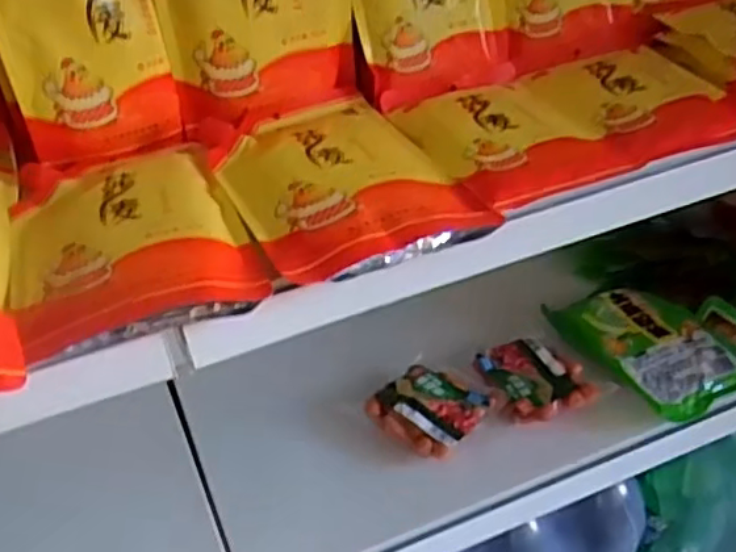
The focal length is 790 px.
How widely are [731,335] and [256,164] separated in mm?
563

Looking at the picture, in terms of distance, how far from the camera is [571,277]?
36.18 inches

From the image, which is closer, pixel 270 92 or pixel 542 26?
pixel 270 92

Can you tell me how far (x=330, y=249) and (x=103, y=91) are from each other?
227 mm

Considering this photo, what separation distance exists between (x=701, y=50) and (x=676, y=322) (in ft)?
1.068

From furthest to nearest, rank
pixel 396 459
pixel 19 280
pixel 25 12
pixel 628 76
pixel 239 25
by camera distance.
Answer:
pixel 396 459, pixel 628 76, pixel 239 25, pixel 25 12, pixel 19 280

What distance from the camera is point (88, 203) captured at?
507mm

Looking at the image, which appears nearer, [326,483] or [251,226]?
[251,226]

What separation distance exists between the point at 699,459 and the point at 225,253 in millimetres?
625

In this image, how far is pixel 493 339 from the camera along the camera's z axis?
0.824 m

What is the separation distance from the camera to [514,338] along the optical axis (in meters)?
0.825

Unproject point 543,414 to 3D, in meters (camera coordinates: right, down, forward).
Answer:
(0.165, 0.131, 0.746)

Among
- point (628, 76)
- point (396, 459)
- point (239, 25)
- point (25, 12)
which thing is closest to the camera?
point (25, 12)

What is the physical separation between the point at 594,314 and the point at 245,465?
1.311 ft

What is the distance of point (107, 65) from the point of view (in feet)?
1.796

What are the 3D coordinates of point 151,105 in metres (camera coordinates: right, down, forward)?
(-0.160, -0.126, 0.578)

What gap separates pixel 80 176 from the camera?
0.552m

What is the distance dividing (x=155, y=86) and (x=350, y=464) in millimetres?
379

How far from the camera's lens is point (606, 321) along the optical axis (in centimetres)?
84.0

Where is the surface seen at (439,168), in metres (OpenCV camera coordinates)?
(0.049, -0.073, 0.538)

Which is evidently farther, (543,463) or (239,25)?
(543,463)

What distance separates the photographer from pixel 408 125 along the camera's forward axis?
59.3 cm

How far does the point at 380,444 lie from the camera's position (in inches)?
28.87
